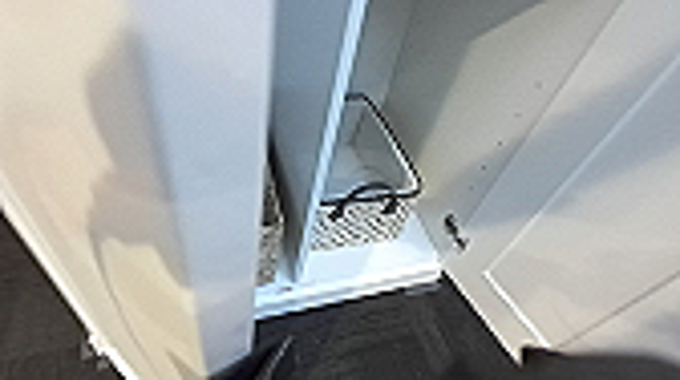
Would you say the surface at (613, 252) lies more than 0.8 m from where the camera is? No
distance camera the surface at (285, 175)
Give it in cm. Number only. 76.3
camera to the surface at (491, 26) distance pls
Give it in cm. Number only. 69.0
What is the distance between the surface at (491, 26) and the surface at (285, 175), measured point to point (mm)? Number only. 498
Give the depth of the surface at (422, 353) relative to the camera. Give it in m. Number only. 0.855
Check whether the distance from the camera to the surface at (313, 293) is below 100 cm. Yes
